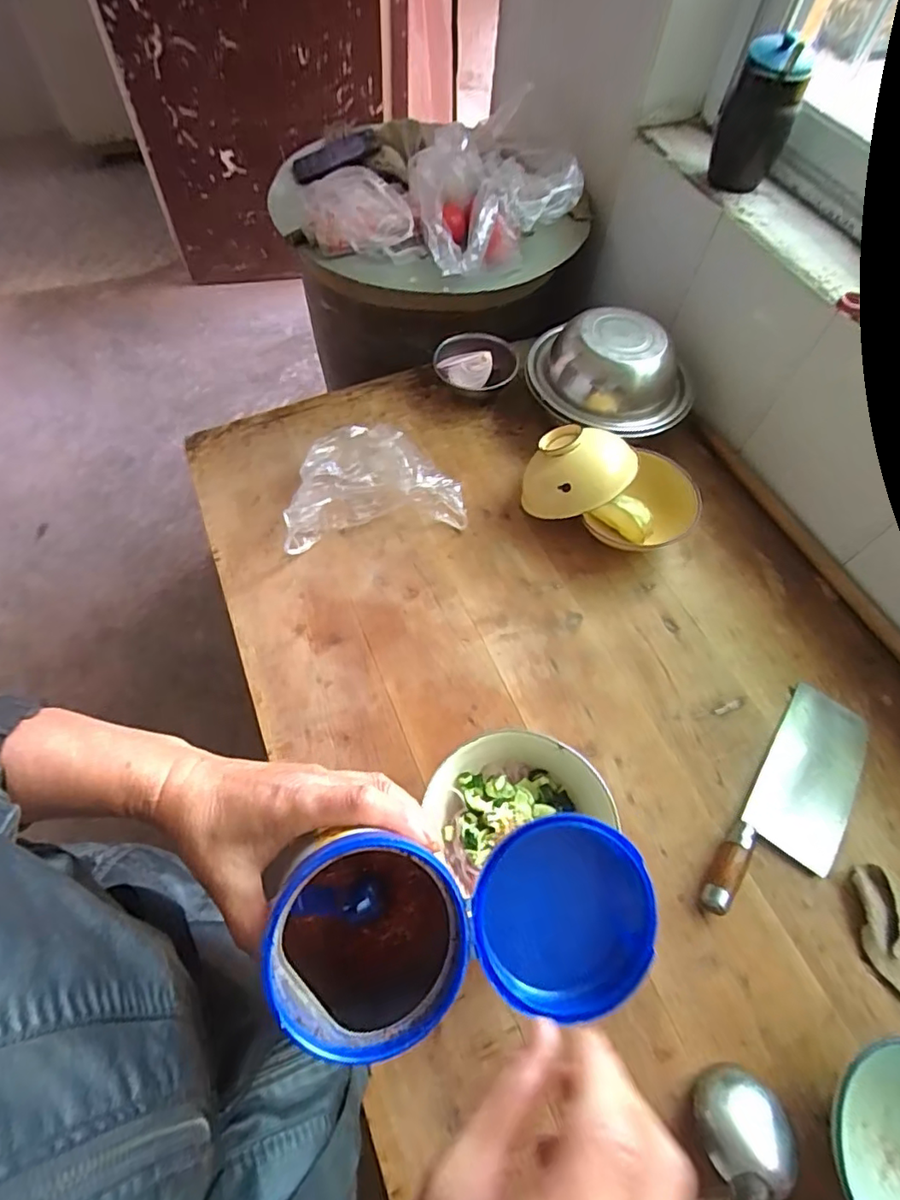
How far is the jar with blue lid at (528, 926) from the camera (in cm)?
32.8
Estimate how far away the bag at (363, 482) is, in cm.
88.1
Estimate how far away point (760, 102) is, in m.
0.797
